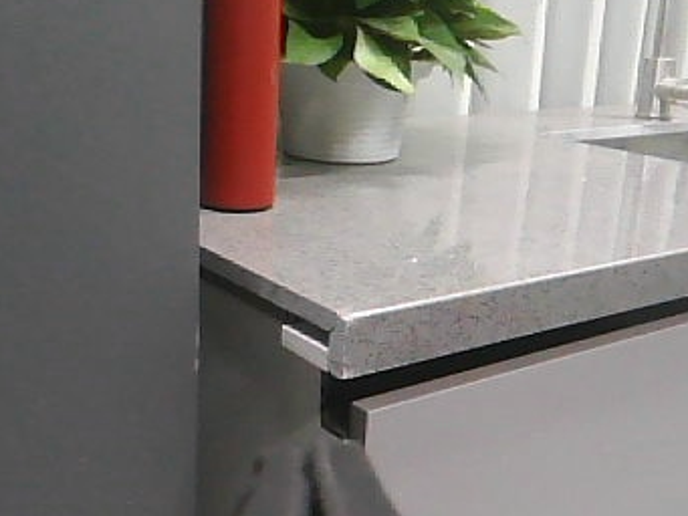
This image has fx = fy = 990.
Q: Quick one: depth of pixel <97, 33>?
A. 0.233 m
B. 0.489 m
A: B. 0.489 m
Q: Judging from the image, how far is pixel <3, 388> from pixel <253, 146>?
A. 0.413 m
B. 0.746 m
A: A. 0.413 m
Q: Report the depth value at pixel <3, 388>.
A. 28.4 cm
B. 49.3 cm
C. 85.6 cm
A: B. 49.3 cm
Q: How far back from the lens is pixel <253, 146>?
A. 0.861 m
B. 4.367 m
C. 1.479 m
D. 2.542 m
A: A. 0.861 m
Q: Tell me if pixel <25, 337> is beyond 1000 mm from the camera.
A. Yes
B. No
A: B. No
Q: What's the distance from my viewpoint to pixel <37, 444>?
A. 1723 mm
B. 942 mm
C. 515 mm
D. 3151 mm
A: C. 515 mm
